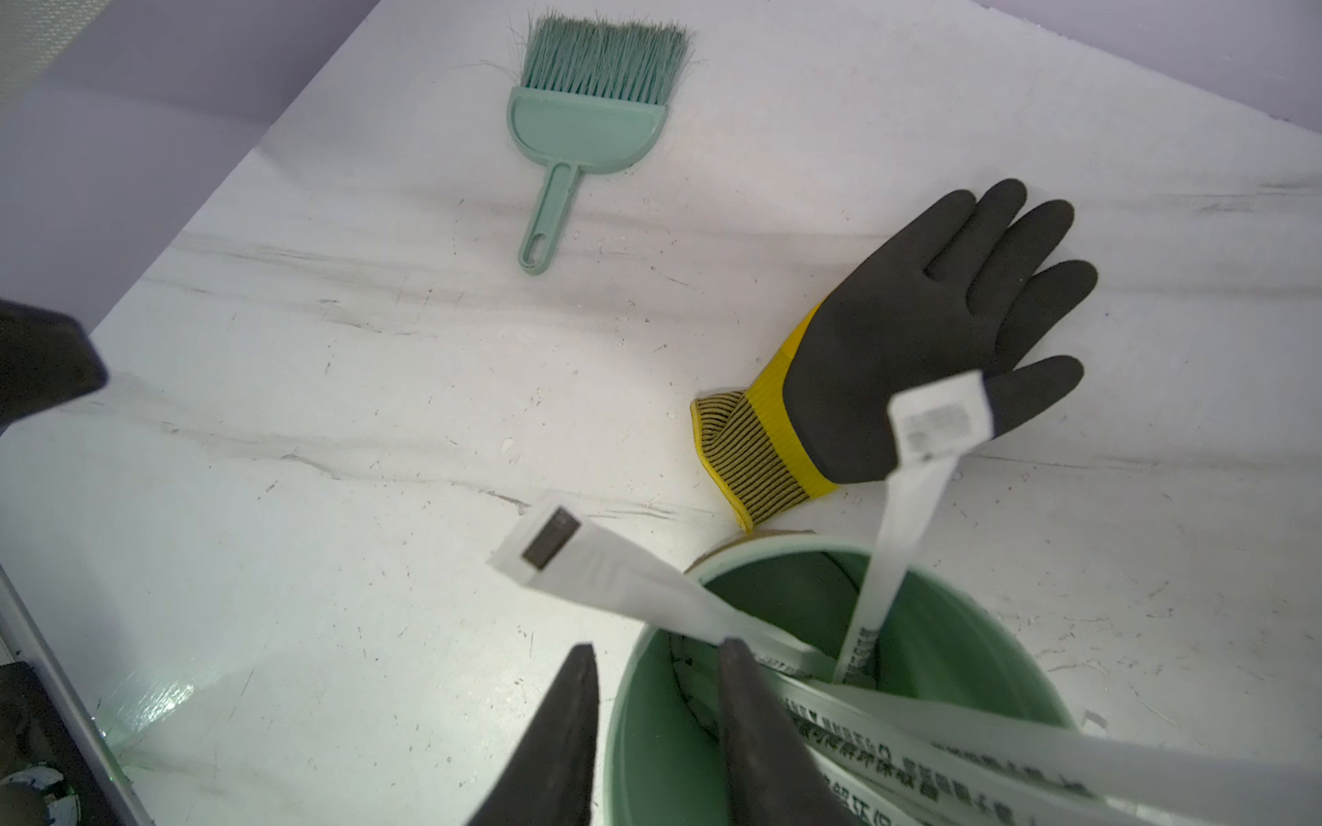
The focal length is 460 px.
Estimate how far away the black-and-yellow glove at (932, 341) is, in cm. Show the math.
True span ≈ 21.8 cm
Edges: (714, 479), (1056, 264)
Span in the image = √((1056 − 714)² + (479 − 264)²) = 404 px
Depth = focal length × true span / span in the image = 460 × 21.8 / 404 = 24.8 cm
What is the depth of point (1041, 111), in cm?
29.2
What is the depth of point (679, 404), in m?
0.283
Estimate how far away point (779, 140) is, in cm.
31.5
